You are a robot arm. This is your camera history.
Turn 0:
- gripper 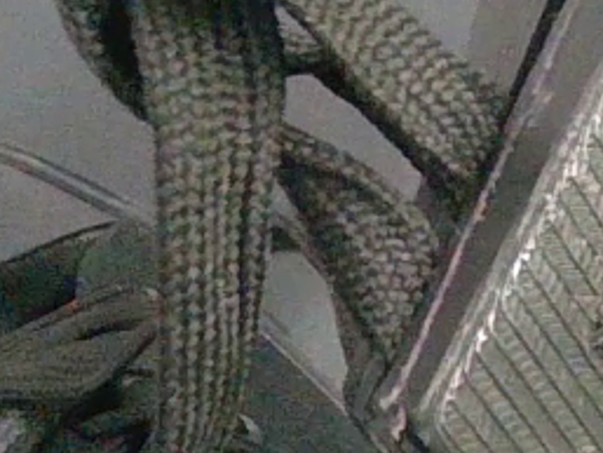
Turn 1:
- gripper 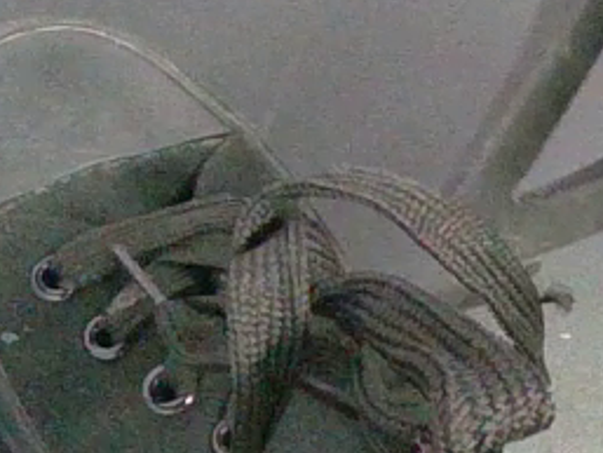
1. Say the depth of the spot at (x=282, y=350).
5.4 inches
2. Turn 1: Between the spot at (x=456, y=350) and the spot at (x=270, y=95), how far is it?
7.5 inches
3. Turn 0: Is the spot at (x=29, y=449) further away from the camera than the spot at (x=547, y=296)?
Yes
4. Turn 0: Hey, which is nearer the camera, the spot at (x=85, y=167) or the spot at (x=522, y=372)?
The spot at (x=522, y=372)
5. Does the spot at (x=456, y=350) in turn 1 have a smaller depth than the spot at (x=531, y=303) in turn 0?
No
